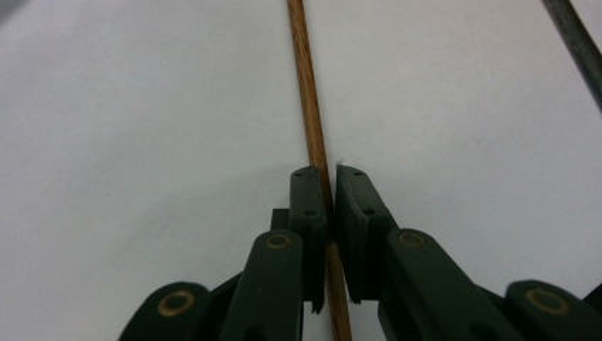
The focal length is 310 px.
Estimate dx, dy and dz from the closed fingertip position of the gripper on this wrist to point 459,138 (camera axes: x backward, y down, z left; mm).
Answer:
(-1, -19, -49)

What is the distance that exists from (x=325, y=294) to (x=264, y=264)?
4.4cm

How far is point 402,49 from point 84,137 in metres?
0.121

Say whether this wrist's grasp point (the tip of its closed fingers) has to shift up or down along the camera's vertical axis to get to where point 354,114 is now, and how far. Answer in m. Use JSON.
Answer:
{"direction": "up", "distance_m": 0.028}

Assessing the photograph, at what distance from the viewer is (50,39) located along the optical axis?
0.365 ft

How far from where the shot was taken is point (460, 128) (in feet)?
0.375

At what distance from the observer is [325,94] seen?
113 mm

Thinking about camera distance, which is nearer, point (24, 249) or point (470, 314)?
point (470, 314)

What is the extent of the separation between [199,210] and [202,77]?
0.049m

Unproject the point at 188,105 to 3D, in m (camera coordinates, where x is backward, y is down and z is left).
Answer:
(-0.112, -0.024, 0.041)

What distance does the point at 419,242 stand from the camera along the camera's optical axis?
67mm

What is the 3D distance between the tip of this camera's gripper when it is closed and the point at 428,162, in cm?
3.9

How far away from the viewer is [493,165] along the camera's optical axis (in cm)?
11.4

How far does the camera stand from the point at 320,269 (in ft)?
0.244

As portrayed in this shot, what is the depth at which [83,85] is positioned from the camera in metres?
0.111

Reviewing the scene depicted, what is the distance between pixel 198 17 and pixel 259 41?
0.024m

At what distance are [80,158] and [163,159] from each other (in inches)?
1.19

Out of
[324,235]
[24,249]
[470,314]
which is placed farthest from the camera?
[24,249]

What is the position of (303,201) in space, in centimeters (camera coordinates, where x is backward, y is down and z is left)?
(-8.1, 0.8, -0.1)

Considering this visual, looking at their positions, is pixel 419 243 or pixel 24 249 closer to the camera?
pixel 419 243

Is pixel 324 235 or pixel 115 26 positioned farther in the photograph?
pixel 115 26

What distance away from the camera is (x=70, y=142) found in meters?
0.111

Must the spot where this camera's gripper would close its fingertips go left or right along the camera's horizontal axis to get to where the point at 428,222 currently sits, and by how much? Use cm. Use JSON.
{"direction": "right", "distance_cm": 3.7}

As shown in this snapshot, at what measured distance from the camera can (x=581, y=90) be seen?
0.379 ft

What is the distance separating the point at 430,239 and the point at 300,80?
72 mm

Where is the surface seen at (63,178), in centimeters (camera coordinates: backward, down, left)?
(-11.0, 0.3, 8.6)

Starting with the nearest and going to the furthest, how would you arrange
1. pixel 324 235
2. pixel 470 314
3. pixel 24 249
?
pixel 470 314 < pixel 324 235 < pixel 24 249
